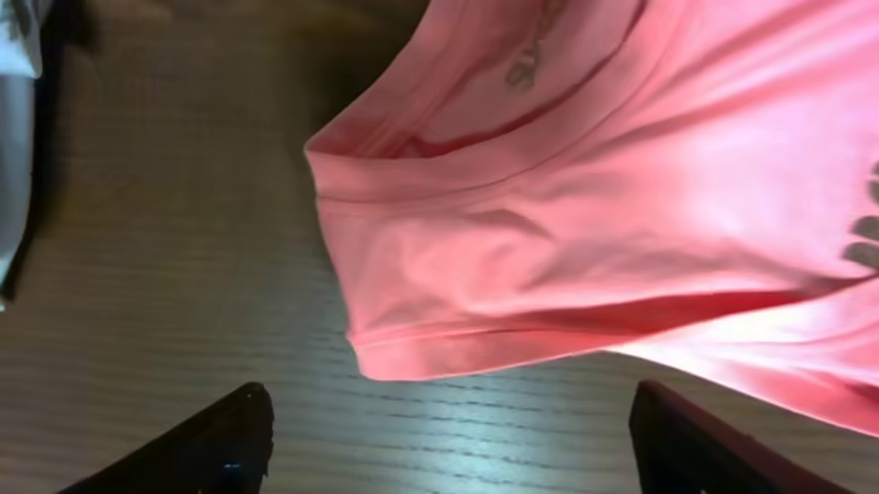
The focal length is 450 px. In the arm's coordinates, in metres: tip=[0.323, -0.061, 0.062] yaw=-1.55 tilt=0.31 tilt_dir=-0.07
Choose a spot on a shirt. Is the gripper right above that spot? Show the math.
Shirt: at (577, 206)
Where the gripper would land: (435, 312)
Offset right in the picture ≈ 0.051 m
Offset up in the picture ≈ 0.039 m
Picture right, in the arm's axes = (cos(yaw), sin(yaw)) = (cos(-1.55), sin(-1.55)) = (0.021, -1.000)
Picture up, in the arm's axes = (-sin(yaw), cos(yaw)) = (1.000, 0.021)
Move = offset right · picture right + offset up · picture up = 0.051 · (0.021, -1.000) + 0.039 · (1.000, 0.021) = (0.040, -0.050) m
Goal = tip + move = (0.323, -0.061) + (0.040, -0.050) = (0.363, -0.111) m
Length of the move = √(0.040² + (-0.050)²) = 0.064 m
Lined up (within 0.02 m)? 0.064 ≥ 0.02, so no
